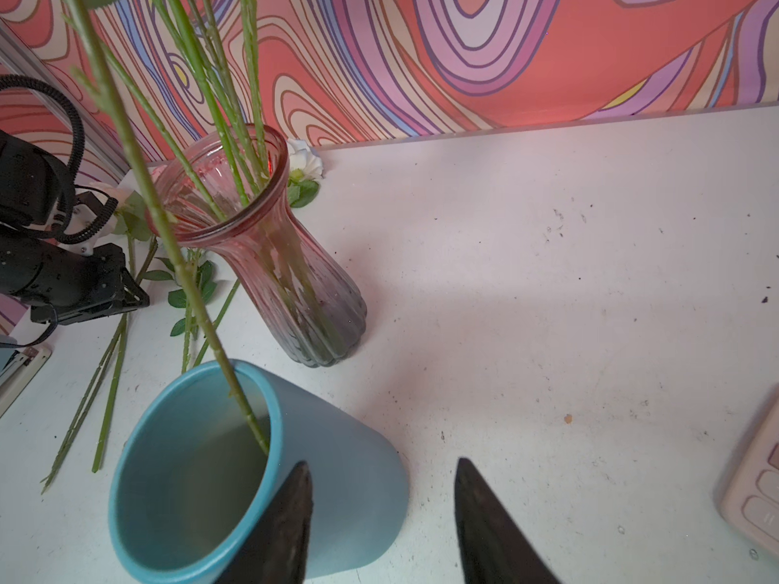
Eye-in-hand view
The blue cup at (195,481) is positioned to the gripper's left.
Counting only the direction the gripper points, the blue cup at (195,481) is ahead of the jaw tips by 1.5 inches.
